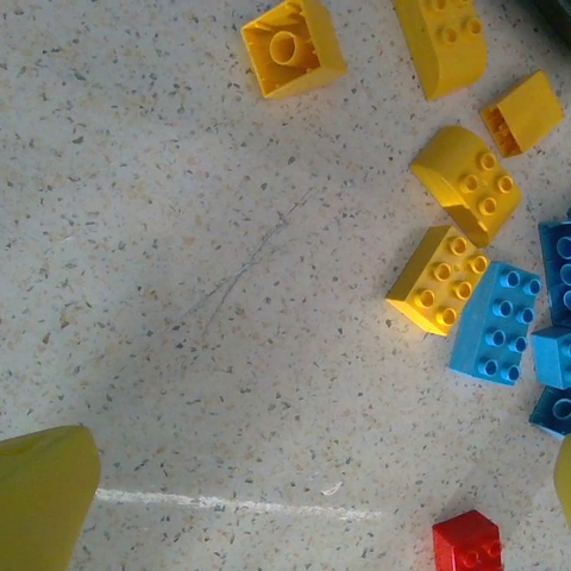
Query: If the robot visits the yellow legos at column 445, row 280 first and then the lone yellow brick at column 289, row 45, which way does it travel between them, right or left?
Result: left
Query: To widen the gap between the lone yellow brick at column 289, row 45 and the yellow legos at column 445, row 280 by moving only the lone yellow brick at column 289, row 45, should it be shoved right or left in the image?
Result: left
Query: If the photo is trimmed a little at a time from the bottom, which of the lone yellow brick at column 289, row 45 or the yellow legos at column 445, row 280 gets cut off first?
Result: the yellow legos
